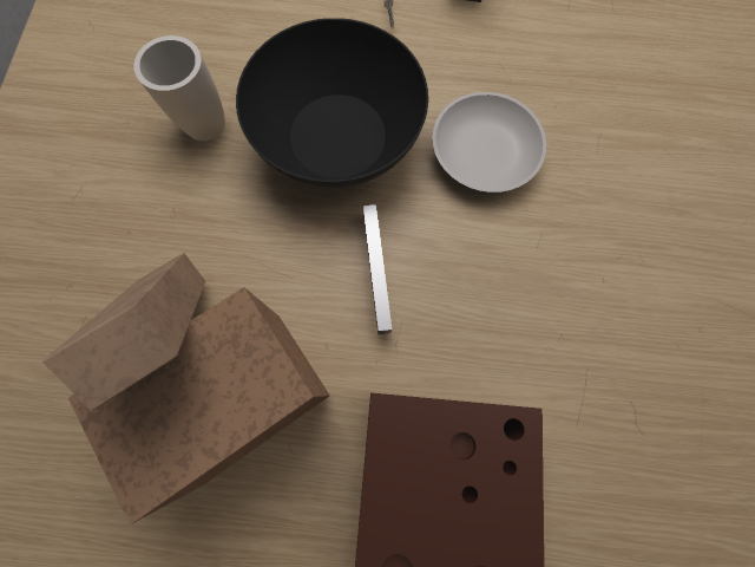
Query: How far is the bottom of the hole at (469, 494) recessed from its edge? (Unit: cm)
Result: 1.5
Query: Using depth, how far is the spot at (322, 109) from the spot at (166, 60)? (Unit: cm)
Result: 12.7
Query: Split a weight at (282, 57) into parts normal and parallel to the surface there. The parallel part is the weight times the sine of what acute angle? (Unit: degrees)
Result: 66
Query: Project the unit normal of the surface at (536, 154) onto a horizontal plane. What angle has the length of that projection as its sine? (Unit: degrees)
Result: 50
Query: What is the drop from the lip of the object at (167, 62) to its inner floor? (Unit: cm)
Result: 6.3
